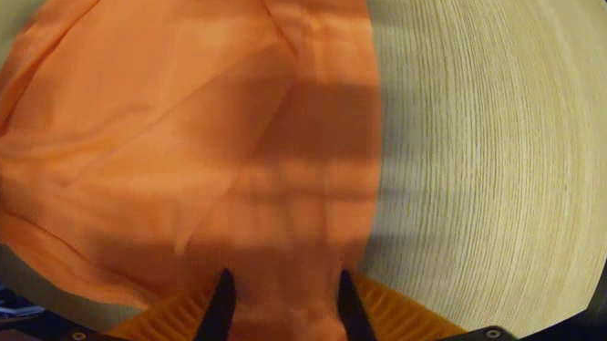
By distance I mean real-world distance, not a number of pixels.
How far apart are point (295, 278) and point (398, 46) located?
152 mm

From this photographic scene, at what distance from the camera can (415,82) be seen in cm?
14.5

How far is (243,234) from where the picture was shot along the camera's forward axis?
0.449 feet

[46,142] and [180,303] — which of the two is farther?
[46,142]

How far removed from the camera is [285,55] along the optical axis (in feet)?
0.46

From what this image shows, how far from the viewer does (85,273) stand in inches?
5.03

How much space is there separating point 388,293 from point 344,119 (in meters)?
0.10

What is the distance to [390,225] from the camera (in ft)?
0.46

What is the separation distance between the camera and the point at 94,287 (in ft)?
0.42

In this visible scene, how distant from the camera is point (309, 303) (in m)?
0.14

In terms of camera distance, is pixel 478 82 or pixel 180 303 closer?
pixel 180 303

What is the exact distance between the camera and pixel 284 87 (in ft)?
0.46

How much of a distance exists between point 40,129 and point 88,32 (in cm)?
7.8

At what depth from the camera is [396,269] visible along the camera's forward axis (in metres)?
0.14

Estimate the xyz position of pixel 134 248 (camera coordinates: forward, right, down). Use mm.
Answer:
(132, -88, 48)

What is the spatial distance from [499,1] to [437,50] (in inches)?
4.60

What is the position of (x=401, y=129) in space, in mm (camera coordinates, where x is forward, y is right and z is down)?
(142, 50, -23)

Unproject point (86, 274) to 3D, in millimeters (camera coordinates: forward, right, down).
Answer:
(128, -126, 73)

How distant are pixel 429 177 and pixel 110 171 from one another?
0.17 m

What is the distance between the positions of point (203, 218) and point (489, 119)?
171mm
